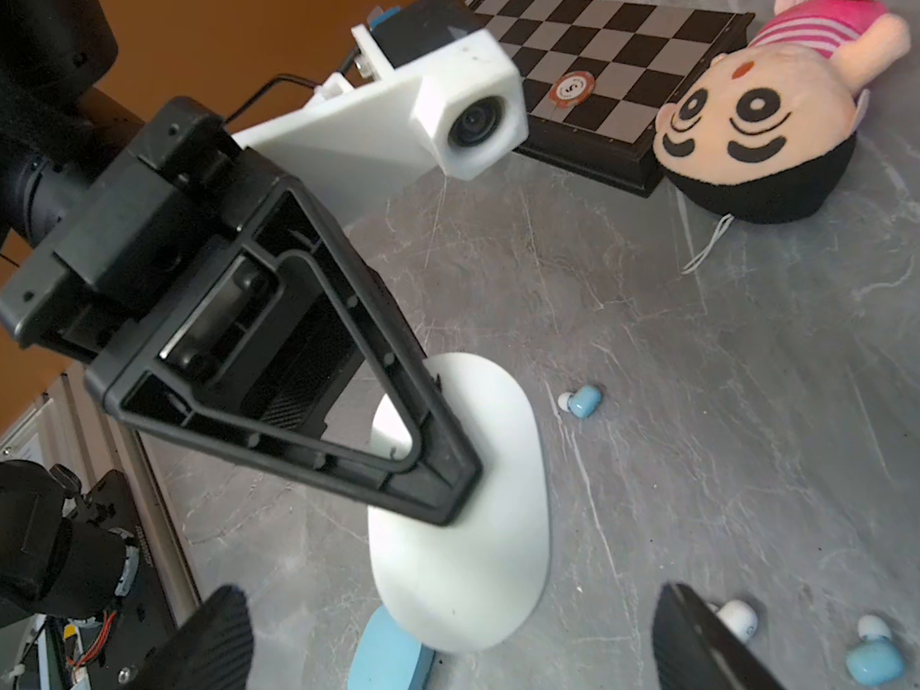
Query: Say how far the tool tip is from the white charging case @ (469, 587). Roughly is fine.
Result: About 2 centimetres.
